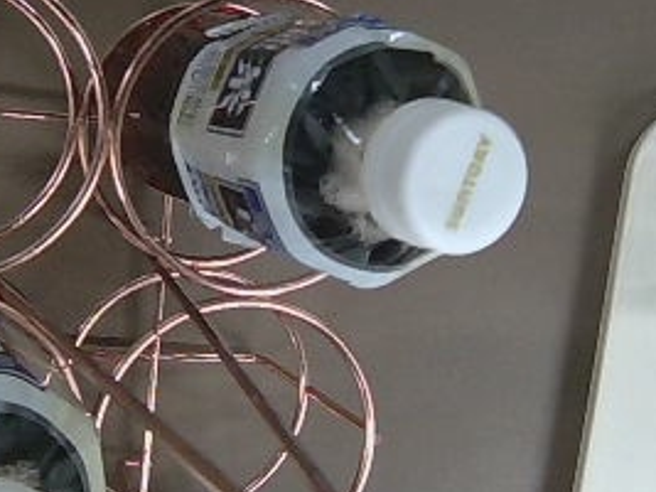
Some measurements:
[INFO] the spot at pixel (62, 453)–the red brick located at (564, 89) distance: Not in frame.
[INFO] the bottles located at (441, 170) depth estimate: 25.1 cm.
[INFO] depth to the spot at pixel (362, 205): 26.7 cm.
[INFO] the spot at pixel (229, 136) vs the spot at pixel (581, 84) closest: The spot at pixel (229, 136).
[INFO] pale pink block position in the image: No pale pink block visible.
